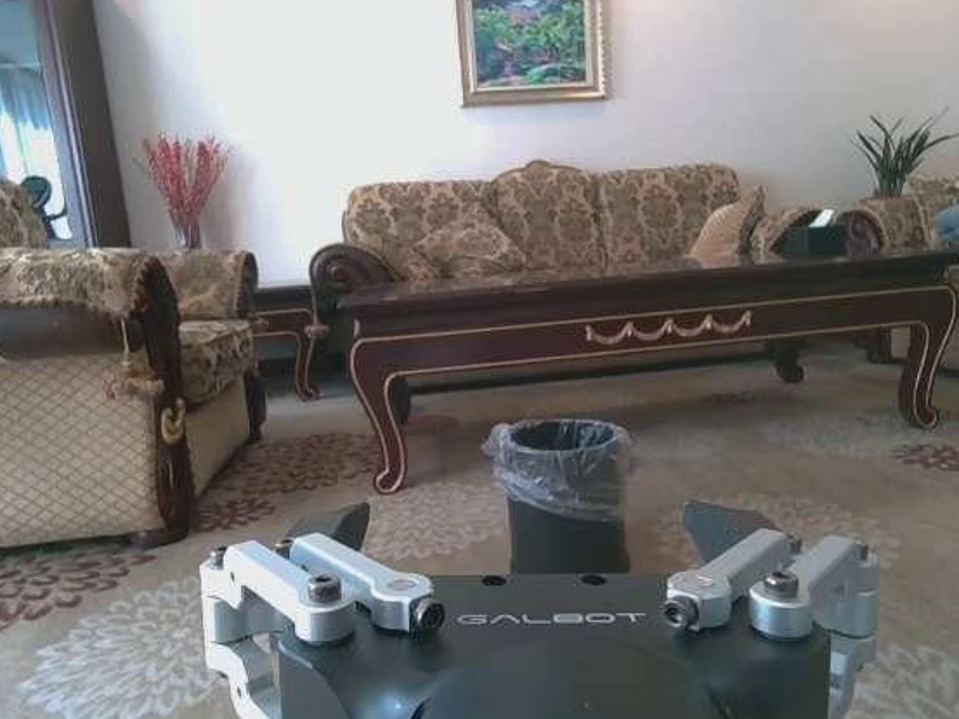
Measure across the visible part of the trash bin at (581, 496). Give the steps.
Actual span ≈ 20.1 cm
Opposite edges: (507, 496), (623, 496)
Apparent span = 623 - 507 = 116 px
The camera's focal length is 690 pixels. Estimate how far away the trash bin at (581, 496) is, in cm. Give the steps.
Depth = focal length · actual span / apparent span = 690 · 20.1 / 116 = 119.6 cm
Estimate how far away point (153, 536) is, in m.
1.532
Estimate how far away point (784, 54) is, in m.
3.816
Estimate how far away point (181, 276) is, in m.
2.183
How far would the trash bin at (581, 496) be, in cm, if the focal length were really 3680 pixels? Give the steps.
Depth = focal length · actual span / apparent span = 3680 · 20.1 / 116 = 637.7 cm
